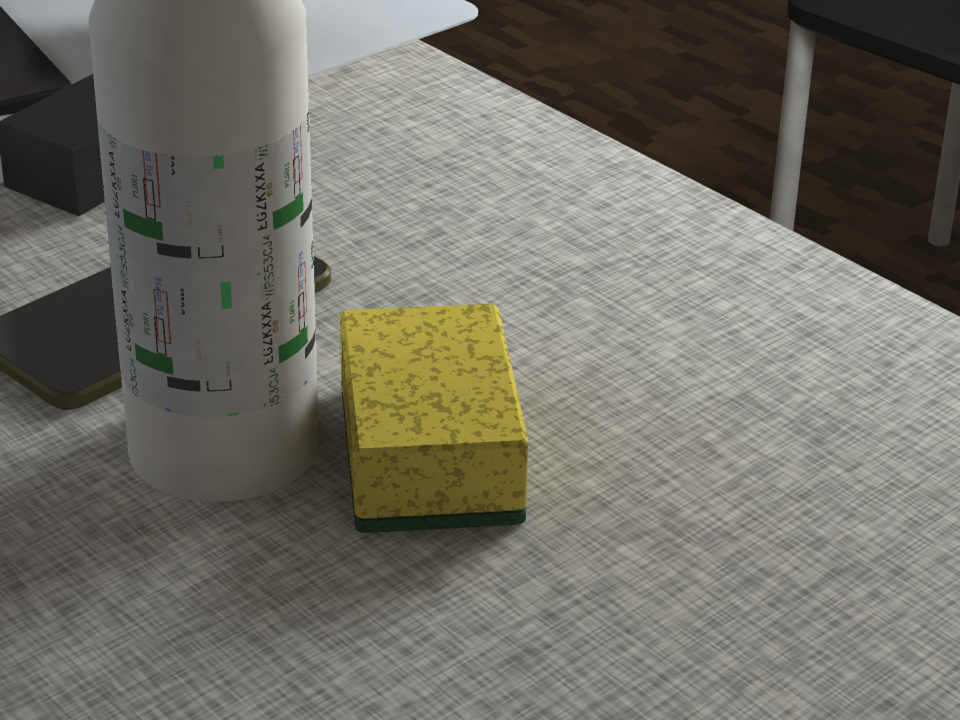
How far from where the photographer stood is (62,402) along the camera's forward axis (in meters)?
0.854

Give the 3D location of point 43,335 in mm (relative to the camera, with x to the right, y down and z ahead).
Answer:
(-185, -10, 888)

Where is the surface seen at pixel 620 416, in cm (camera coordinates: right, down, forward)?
(5.8, 2.3, 86.0)

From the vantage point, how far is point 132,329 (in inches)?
30.63

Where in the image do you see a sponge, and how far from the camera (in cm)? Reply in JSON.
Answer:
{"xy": [432, 419], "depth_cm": 78.8}

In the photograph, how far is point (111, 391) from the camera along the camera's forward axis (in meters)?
0.866

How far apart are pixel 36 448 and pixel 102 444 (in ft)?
0.085

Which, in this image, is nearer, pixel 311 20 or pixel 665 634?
pixel 665 634

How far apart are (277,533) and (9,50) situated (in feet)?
1.432

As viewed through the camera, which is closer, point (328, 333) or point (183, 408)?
point (183, 408)

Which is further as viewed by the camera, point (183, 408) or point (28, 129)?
point (28, 129)

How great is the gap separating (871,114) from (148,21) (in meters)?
2.439

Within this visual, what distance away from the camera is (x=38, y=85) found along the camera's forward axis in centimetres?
108.4

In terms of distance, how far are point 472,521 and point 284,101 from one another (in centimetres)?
17.7

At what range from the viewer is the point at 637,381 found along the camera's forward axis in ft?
2.893

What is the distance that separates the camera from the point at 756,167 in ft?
9.488

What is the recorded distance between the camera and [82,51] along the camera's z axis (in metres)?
1.138

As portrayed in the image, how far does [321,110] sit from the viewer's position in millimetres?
1087
